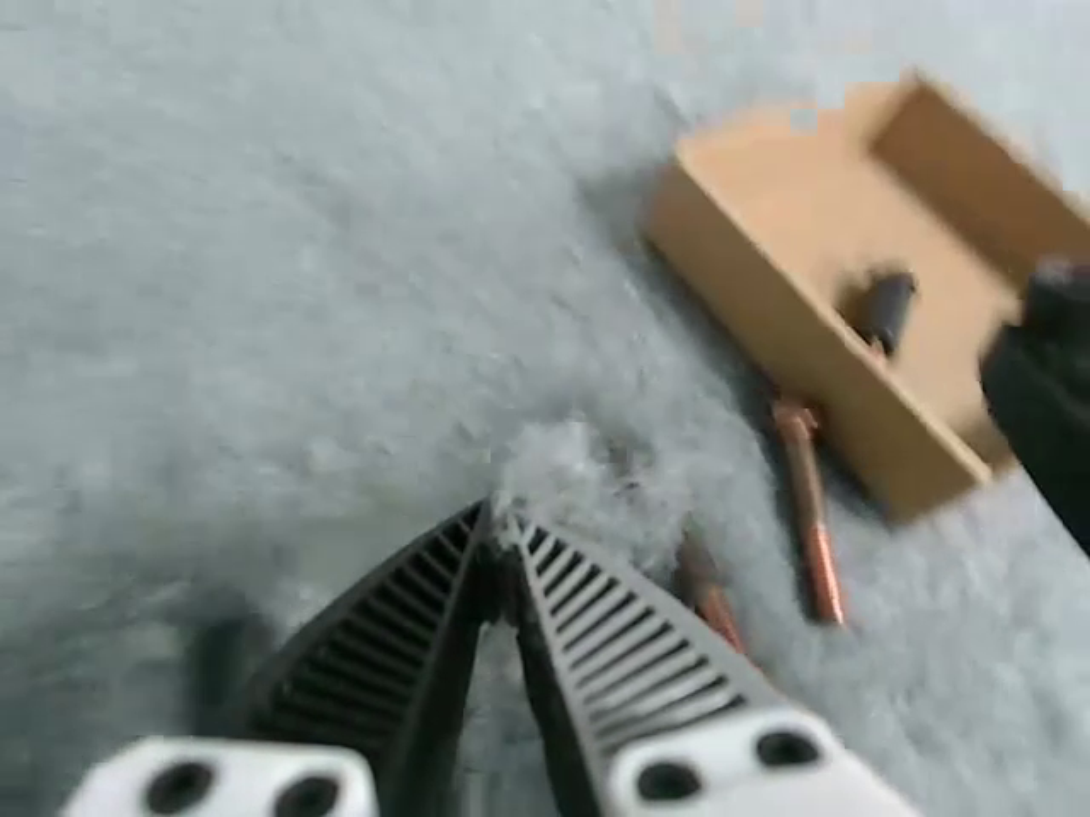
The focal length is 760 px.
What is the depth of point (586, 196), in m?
0.313
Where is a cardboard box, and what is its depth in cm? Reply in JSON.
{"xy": [774, 213], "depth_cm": 32.6}
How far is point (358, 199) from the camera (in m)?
0.286
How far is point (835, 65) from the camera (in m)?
0.412
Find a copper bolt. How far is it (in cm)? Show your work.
Location: (796, 424)
Edge pixels: (791, 401), (841, 625)
Apparent size = √((841 - 791)² + (625 - 401)²) = 230 px
Physical size ≈ 7.4 cm
Depth = focal length × physical size / apparent size = 760 × 7.4 / 230 = 24.5 cm
